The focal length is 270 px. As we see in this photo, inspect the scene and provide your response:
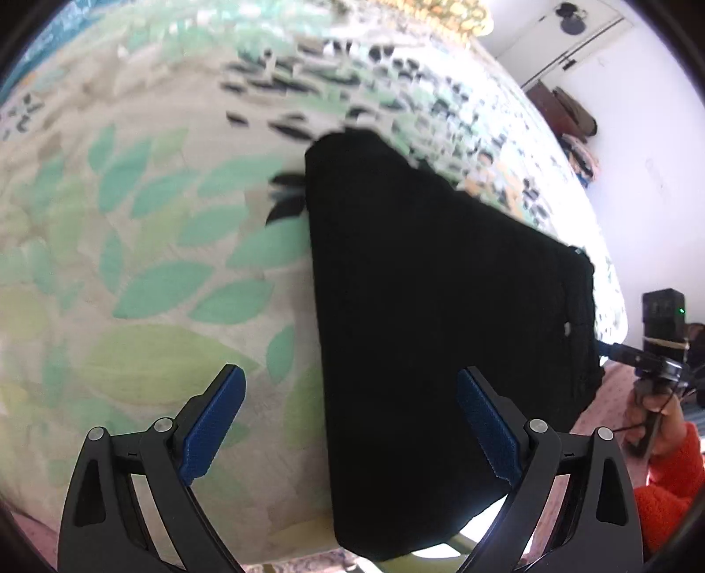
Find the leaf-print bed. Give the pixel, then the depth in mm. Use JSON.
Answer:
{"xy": [131, 273], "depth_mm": 114}

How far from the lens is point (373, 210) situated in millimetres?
165

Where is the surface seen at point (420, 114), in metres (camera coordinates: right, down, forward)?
(0.095, -0.234, 0.296)

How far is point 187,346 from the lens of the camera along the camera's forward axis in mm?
117

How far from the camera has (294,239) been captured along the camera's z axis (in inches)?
6.32

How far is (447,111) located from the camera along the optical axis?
33.4 cm

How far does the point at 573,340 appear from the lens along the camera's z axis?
18.1 cm

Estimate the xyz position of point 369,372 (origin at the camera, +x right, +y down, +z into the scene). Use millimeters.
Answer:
(11, 42, 137)

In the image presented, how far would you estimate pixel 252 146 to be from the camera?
172 millimetres

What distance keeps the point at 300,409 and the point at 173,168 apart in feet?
0.561

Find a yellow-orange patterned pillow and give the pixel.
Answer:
[436,13]

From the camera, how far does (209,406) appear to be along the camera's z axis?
0.078 metres

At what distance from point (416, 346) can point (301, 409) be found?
0.072 metres

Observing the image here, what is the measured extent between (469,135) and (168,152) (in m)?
0.388

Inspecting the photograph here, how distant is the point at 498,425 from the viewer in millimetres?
72

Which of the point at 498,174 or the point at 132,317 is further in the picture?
the point at 498,174

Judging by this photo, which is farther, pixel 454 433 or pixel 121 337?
pixel 454 433

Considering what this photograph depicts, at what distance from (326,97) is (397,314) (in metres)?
0.235

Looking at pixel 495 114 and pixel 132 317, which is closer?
pixel 132 317
